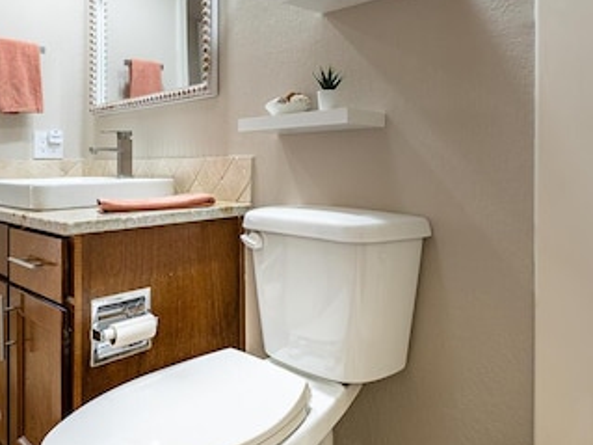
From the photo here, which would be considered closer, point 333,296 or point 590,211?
point 590,211

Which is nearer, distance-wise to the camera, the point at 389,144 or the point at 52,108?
the point at 389,144

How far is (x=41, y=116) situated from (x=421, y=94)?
184 centimetres

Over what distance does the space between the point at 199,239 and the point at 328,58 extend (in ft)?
1.97

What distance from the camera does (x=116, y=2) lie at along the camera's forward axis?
83.4 inches

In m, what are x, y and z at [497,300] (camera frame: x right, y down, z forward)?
(0.42, 0.16, 1.04)

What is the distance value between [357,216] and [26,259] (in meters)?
0.88

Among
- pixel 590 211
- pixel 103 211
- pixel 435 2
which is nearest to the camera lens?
pixel 590 211

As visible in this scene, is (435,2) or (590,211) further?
(435,2)

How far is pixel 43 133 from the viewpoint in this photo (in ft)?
7.42

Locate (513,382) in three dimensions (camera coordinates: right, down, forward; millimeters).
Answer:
(441, 317, 1023)

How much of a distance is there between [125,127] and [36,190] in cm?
79

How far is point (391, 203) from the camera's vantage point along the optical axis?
1.20 m

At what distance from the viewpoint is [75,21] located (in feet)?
7.54

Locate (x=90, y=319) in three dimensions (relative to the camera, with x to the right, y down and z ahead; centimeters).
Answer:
(-47, 22, 119)

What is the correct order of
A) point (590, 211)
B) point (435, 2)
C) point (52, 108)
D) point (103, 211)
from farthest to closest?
point (52, 108) > point (103, 211) > point (435, 2) > point (590, 211)

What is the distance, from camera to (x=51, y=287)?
1.23 meters

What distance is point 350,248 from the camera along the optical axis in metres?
1.06

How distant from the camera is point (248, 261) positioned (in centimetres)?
150

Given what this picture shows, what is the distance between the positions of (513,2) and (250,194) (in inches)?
36.2

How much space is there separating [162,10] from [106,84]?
1.72 ft

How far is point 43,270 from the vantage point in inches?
49.8

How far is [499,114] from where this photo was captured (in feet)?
3.26
